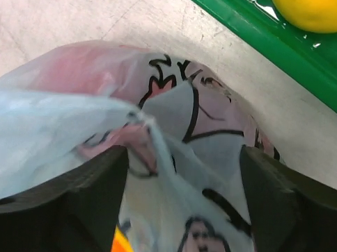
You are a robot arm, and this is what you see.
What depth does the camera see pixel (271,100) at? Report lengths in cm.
20.7 centimetres from the camera.
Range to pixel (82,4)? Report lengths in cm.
The camera is 24.0 centimetres from pixel (82,4).
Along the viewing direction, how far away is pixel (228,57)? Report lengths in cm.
That's 20.9 centimetres.
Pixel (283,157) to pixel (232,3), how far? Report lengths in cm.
Looks like 13.0 centimetres.
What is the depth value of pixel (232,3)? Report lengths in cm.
I'd estimate 14.4 centimetres.
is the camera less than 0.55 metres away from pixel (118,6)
yes
